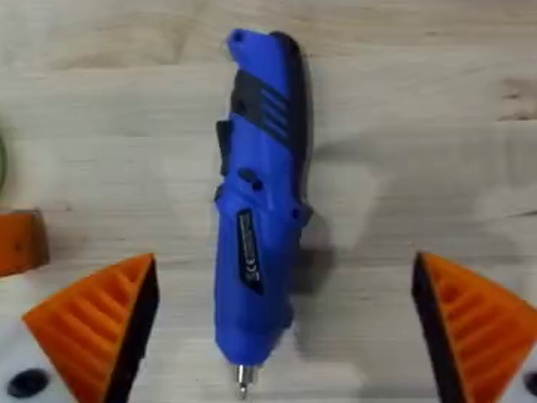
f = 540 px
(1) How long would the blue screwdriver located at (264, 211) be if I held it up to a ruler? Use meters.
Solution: About 0.196 meters.
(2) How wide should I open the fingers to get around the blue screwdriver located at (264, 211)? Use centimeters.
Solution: About 5.6 centimeters.
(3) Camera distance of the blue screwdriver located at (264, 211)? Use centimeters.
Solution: About 31.7 centimeters.
